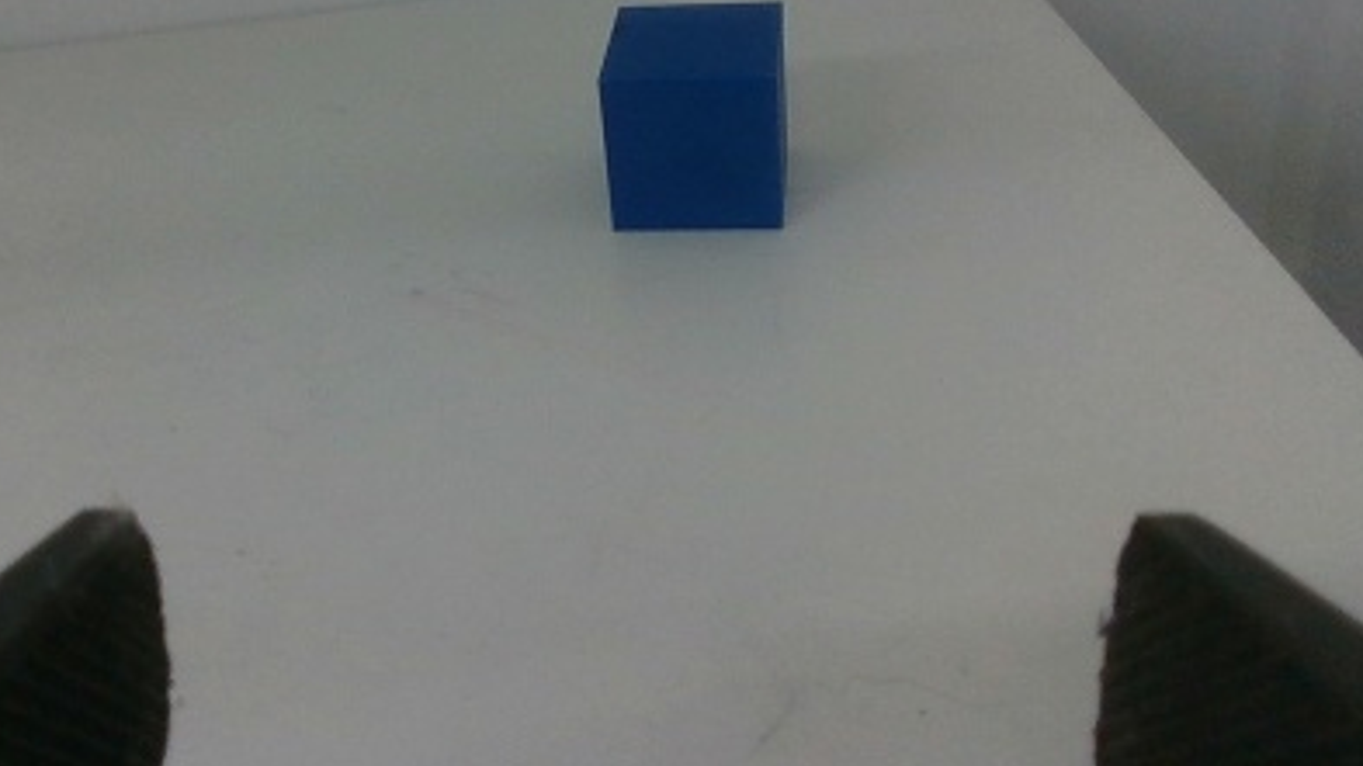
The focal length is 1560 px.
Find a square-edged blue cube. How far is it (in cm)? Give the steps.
Position in the image: (695, 116)
Endpoints: (693, 5), (693, 230)
Size in pixels = 230 - 5 = 225 px
Physical size: about 6.7 cm
Depth = focal length * physical size / size in pixels = 1560 * 6.7 / 225 = 46.5 cm
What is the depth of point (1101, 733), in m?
0.119
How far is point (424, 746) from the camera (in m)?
0.299
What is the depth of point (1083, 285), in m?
0.408
